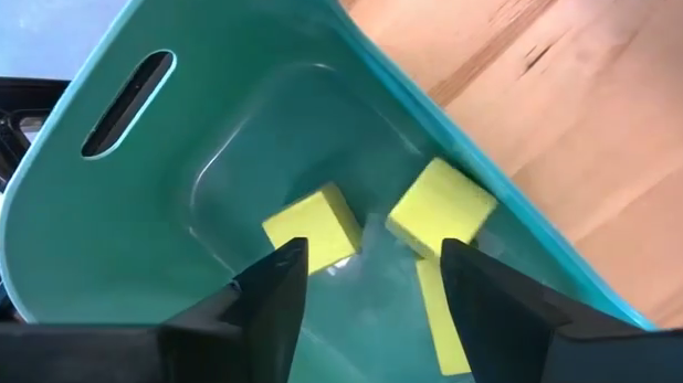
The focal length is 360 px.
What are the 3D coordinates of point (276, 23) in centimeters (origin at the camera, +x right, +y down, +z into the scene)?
(-2.3, -5.9, 12.6)

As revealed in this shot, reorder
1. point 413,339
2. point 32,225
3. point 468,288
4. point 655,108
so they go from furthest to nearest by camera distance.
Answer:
point 413,339
point 655,108
point 32,225
point 468,288

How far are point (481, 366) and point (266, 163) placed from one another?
0.128m

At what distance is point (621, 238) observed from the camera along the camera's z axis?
0.156 m

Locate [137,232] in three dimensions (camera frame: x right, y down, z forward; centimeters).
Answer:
(-9.1, 1.8, 16.1)

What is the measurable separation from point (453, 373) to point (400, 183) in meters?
0.093

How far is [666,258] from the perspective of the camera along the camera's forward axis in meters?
0.154

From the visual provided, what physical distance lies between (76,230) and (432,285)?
144 millimetres

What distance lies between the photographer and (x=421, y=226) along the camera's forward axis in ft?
0.442

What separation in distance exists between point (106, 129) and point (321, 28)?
0.267 ft

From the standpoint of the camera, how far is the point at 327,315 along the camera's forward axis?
188mm

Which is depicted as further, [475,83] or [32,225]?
[475,83]

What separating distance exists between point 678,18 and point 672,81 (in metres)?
0.023

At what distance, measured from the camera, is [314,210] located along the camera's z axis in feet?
0.474

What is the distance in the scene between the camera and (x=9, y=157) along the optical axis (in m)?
0.166

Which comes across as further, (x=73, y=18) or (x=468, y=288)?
(x=73, y=18)

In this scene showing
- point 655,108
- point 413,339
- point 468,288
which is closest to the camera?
point 468,288

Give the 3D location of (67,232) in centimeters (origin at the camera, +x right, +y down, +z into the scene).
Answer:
(-9.9, 1.5, 13.0)

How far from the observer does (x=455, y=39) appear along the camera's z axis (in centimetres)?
15.1

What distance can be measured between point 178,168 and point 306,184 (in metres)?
0.061

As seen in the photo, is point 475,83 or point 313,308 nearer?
point 475,83

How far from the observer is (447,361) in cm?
16.5

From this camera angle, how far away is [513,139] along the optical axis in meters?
0.156
